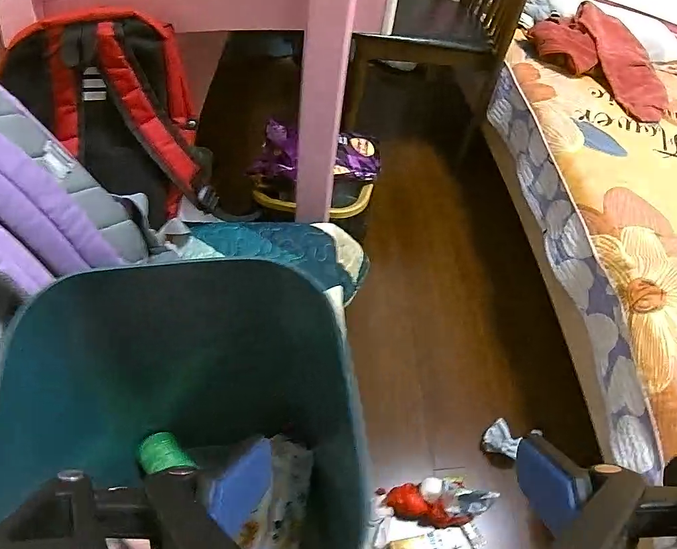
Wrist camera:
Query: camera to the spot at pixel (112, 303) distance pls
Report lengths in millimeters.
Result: Maybe 331 mm.
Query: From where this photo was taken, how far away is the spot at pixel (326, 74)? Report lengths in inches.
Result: 25.1 in, roughly.
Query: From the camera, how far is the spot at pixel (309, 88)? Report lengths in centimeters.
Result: I'd estimate 65.3 cm.
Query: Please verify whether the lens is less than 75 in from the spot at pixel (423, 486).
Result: Yes.
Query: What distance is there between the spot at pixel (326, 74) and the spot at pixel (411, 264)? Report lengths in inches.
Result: About 25.6 in.
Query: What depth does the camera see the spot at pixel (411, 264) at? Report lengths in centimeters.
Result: Roughly 120.8 cm from the viewpoint.
